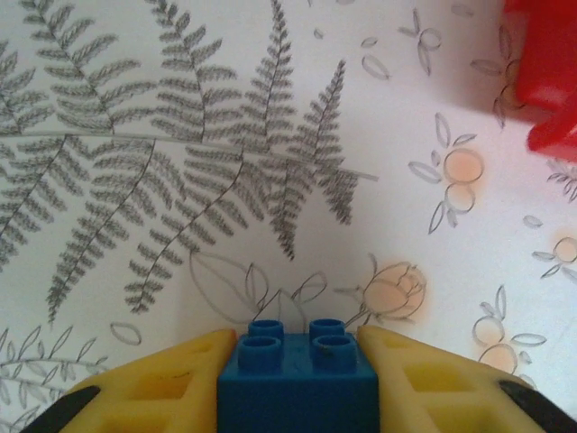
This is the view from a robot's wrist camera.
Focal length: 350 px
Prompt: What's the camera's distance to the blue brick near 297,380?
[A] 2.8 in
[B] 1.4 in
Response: A

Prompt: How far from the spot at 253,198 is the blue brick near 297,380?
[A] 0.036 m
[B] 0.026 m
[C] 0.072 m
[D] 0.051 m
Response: D

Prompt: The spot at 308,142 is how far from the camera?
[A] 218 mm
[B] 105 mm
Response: B

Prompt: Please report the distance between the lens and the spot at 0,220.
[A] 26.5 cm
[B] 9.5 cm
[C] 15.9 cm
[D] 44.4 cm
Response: B

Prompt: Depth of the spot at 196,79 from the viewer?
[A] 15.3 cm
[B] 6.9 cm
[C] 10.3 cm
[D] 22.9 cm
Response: C

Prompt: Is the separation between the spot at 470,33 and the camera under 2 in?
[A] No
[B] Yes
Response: A

